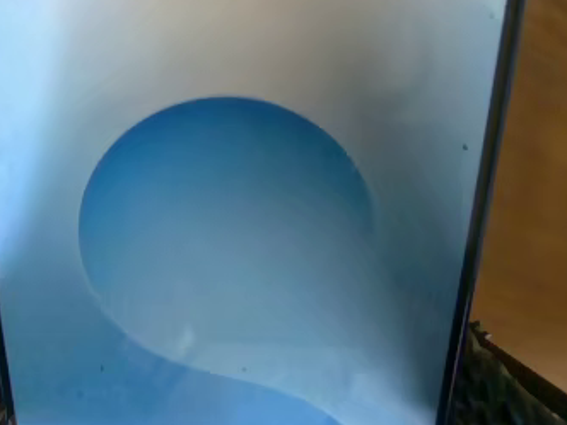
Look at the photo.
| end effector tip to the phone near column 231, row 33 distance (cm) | 6 |
